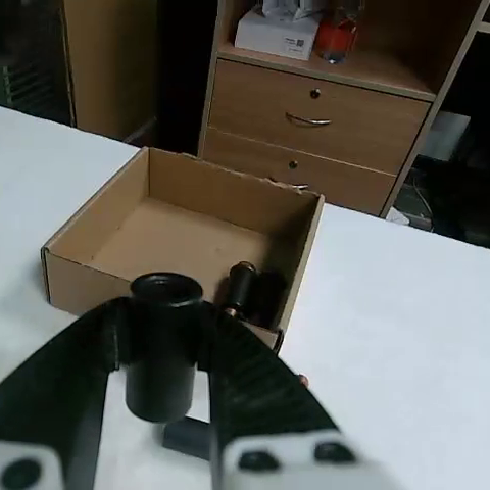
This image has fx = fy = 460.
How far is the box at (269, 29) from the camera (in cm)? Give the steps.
True span ≈ 17.3 cm
Endpoints: (239, 24), (314, 38)
Apparent span = √((314 − 239)² + (38 − 24)²) = 76 px
Depth = focal length × true span ÷ apparent span = 460 × 17.3 ÷ 76 = 104.7 cm
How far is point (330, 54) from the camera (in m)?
1.09
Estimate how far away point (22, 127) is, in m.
0.51
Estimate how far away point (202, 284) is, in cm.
34.0
